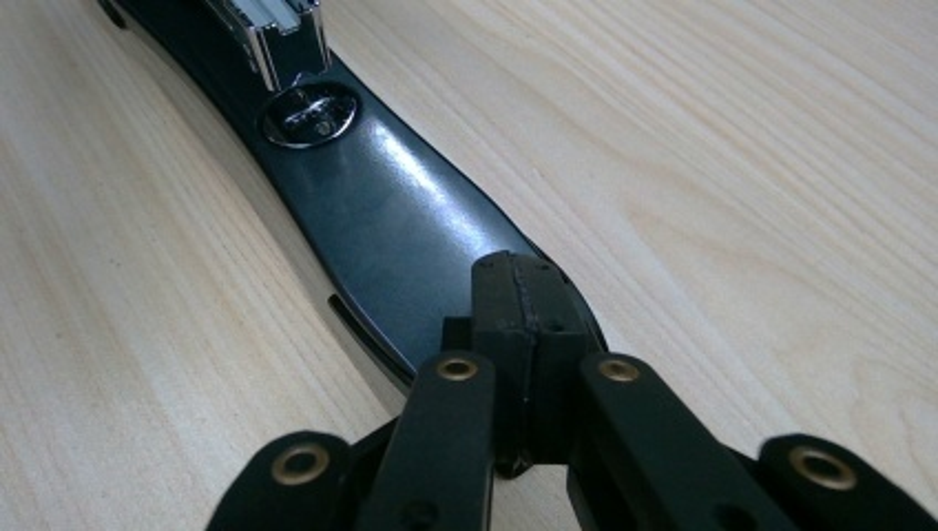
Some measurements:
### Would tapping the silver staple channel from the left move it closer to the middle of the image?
yes

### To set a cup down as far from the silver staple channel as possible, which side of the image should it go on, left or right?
right

